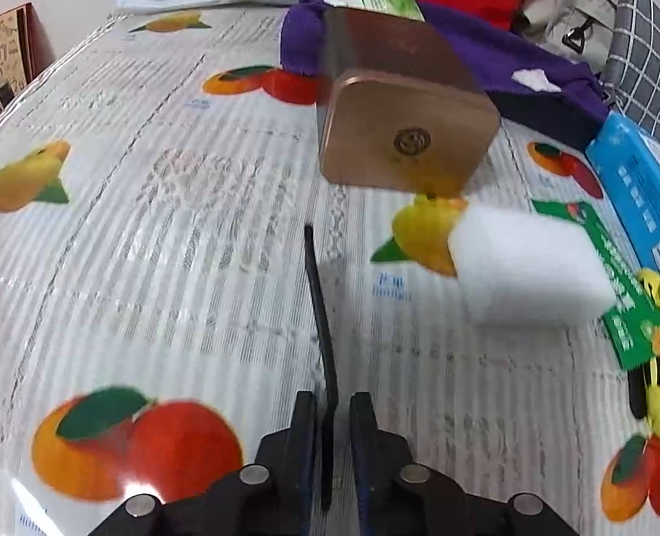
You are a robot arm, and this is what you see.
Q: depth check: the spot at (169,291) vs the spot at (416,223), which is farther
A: spot at (416,223)
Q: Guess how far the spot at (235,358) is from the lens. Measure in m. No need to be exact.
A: 0.13
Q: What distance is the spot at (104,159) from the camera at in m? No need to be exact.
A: 0.18
